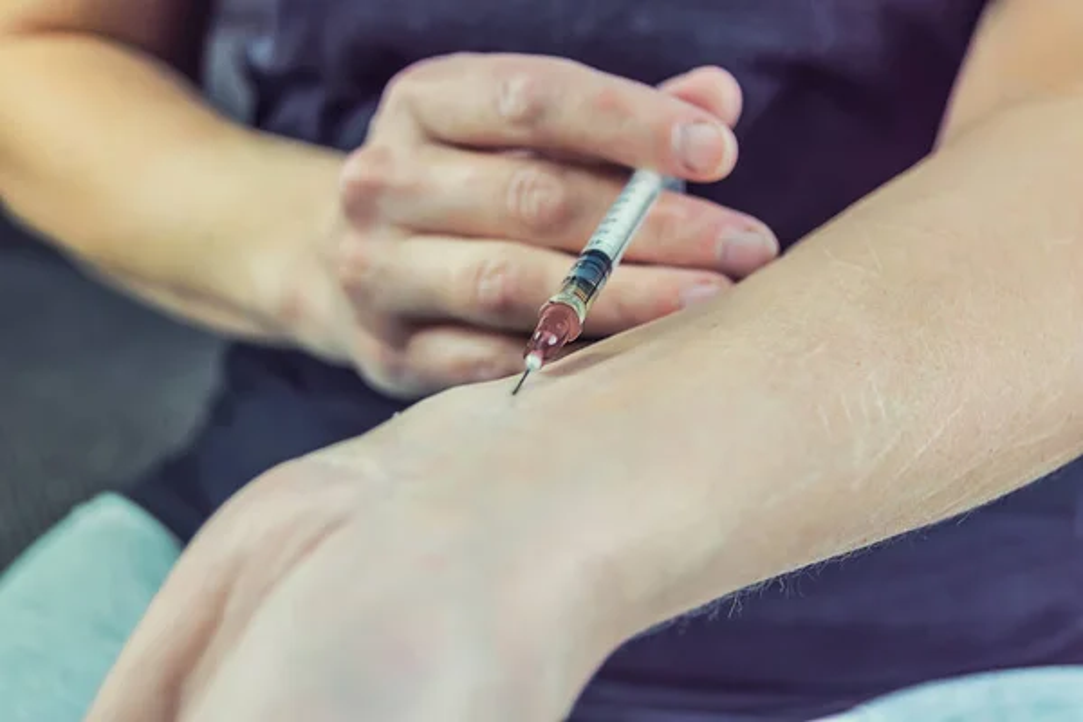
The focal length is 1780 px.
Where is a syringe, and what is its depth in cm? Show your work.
Location: (592, 269)
Edge pixels: (511, 394), (656, 174)
Size in the image = √((656 - 511)² + (394 - 174)²) = 263 px
Actual size ≈ 5.2 cm
Distance from the camera = focal length × actual size / size in the image = 1780 × 5.2 / 263 = 35.2 cm
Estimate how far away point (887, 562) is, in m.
0.39
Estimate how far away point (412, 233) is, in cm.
39.1
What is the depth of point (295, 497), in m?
0.30
